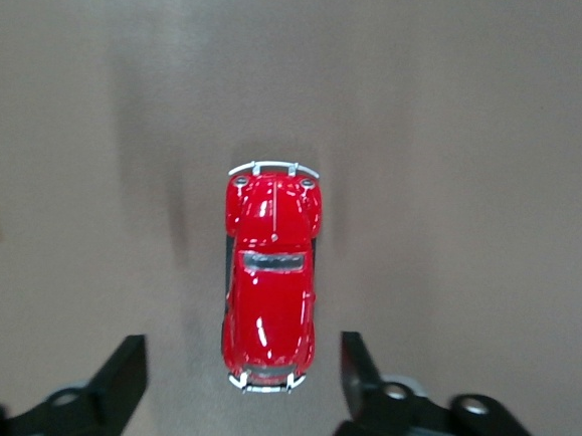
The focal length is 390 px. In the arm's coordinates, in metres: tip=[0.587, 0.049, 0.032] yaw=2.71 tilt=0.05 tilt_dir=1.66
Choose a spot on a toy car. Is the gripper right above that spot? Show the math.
Toy car: pixel (273, 199)
Spot straight below the gripper: (245, 342)
Gap right in the image ≈ 0.014 m
Gap up in the image ≈ 0.060 m
Image right, in the arm's axes = (cos(yaw), sin(yaw)) = (cos(2.71), sin(2.71)) = (-0.908, 0.418)
Image up, in the arm's axes = (-sin(yaw), cos(yaw)) = (-0.418, -0.908)
Move = gap right · image right + gap up · image up = 0.014 · (-0.908, 0.418) + 0.060 · (-0.418, -0.908) = (-0.038, -0.049) m
New position = tip + move = (0.587, 0.049) + (-0.038, -0.049) = (0.549, 0.000) m
Length of the move = √((-0.038)² + (-0.049)²) = 0.062 m
Lined up (within 0.02 m)? 0.062 ≥ 0.02, so no
